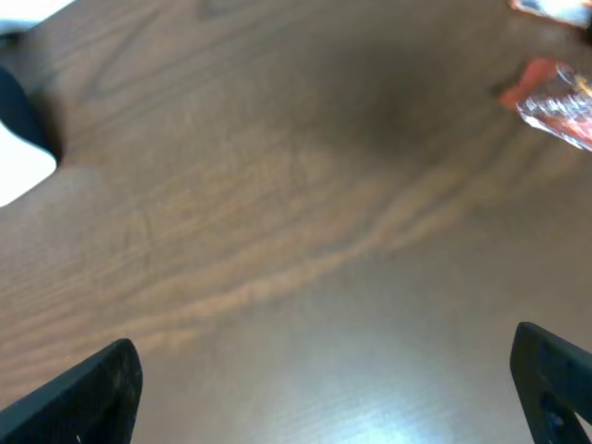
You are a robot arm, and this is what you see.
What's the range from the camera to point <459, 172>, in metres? 0.273 metres
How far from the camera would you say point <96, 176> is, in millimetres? 363 millimetres
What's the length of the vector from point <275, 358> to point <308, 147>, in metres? 0.160 metres
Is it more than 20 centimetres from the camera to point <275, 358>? yes
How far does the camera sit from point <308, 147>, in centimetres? 30.8 centimetres
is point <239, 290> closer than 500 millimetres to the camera yes
